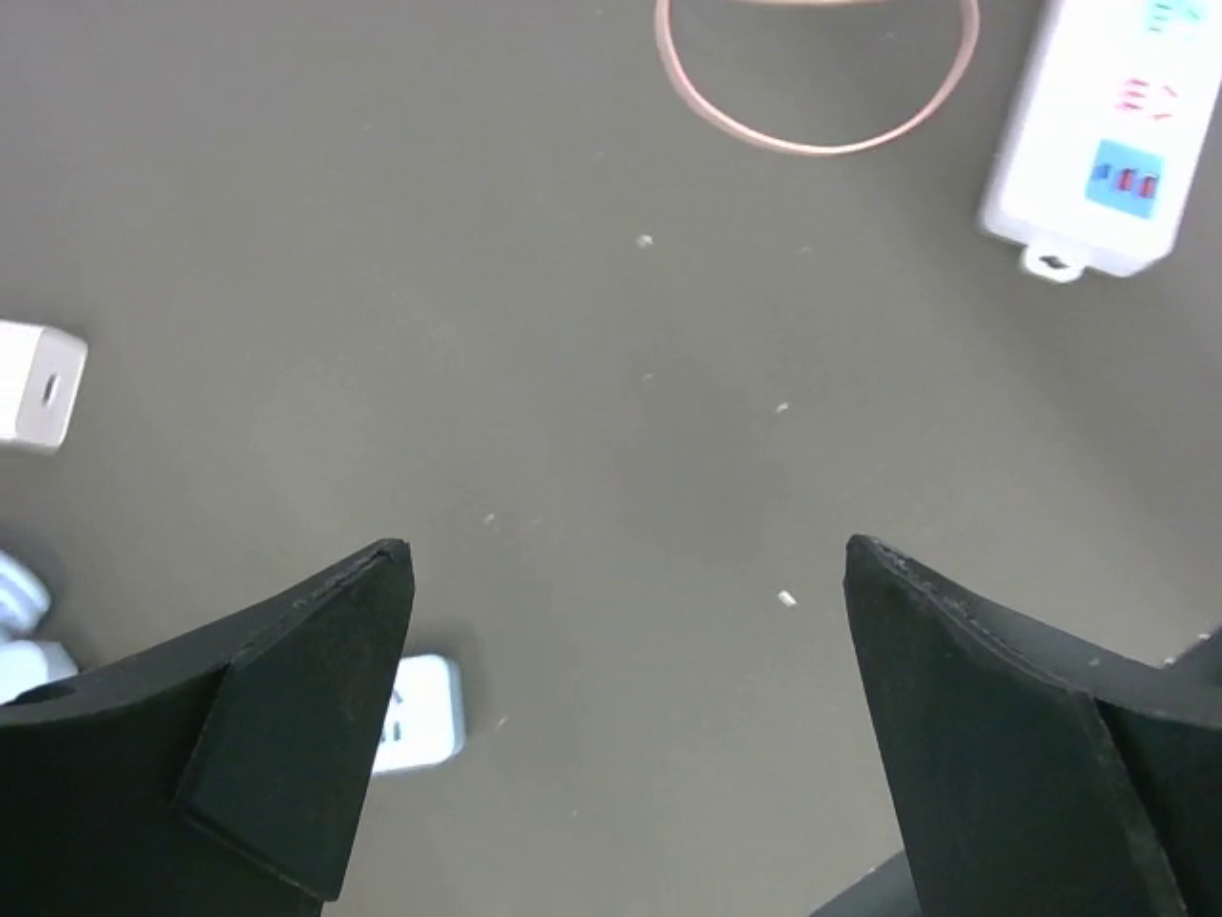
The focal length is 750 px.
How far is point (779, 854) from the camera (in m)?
0.327
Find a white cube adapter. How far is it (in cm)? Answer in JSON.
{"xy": [41, 358], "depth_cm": 34.2}
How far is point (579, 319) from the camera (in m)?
0.364
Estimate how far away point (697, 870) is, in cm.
32.7
